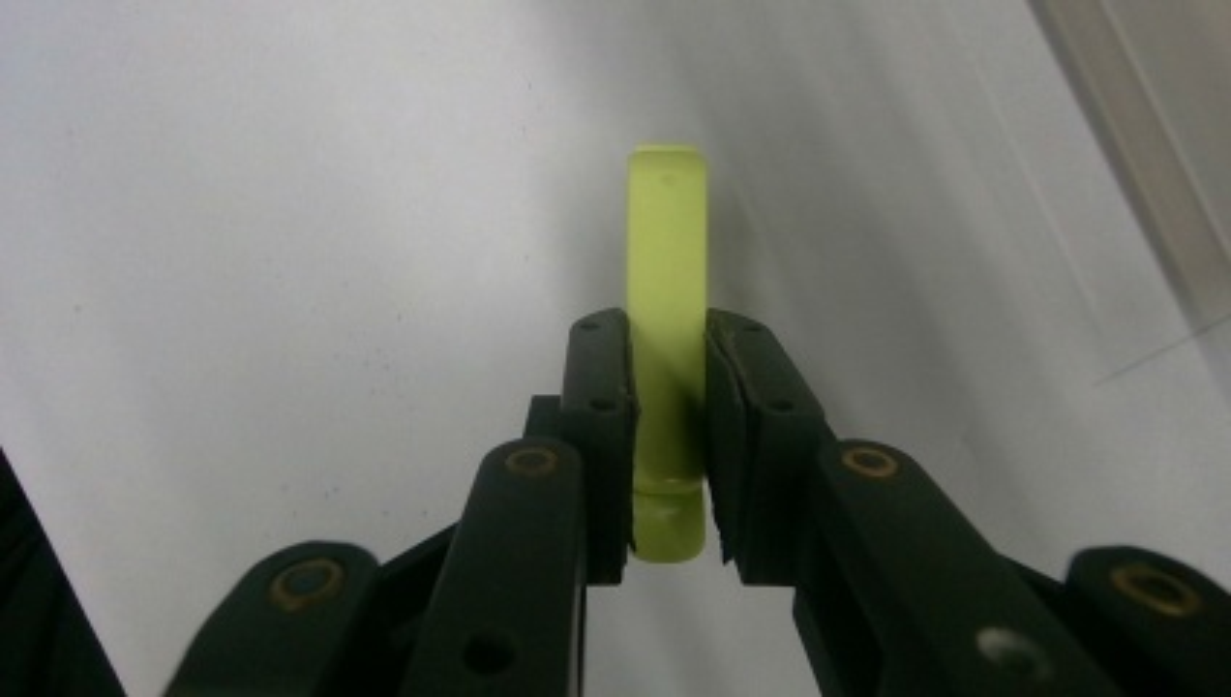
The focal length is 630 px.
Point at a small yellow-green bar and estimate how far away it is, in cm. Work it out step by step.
Position in the image: (669, 306)
Endpoints: (667, 146), (667, 561)
Span in pixels = 561 − 146 = 415 px
Physical span ≈ 6.1 cm
Depth = focal length × physical span ÷ span in pixels = 630 × 6.1 ÷ 415 = 9.3 cm
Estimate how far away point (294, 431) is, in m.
0.132
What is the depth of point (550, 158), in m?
0.130
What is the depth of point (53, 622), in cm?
20.0
